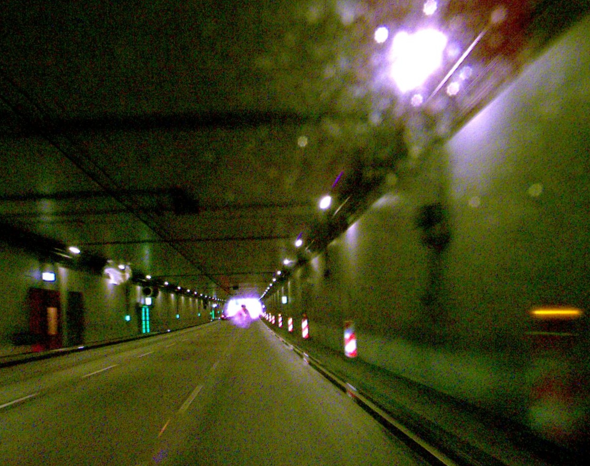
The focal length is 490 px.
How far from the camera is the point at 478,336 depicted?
7.01 meters

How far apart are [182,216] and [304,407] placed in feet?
36.6

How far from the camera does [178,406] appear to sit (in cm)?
770

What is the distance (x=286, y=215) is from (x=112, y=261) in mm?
16716

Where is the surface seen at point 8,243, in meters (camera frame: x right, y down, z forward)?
(-11.10, 0.35, 17.88)

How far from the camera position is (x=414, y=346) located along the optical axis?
9.70 meters

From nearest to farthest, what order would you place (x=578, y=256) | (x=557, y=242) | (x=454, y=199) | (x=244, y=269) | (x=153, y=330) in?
(x=578, y=256)
(x=557, y=242)
(x=454, y=199)
(x=244, y=269)
(x=153, y=330)

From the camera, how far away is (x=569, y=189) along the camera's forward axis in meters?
5.30

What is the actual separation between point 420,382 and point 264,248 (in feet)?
58.7

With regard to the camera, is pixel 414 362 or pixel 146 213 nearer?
pixel 414 362

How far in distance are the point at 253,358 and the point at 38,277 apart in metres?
10.5

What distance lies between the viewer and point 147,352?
19.4m

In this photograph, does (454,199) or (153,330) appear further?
(153,330)

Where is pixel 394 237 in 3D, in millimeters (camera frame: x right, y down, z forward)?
(2138, 145, 11283)

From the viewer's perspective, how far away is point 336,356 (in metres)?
16.2

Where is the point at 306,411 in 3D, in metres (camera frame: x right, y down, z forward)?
(0.15, 2.81, 7.53)

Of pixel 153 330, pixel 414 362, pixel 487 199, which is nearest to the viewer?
pixel 487 199

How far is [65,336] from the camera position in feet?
74.5

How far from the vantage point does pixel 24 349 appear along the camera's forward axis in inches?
719

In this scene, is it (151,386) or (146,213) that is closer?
(151,386)

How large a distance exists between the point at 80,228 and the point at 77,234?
4.85ft

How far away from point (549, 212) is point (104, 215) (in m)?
14.8

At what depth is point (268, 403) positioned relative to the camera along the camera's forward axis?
26.6 ft
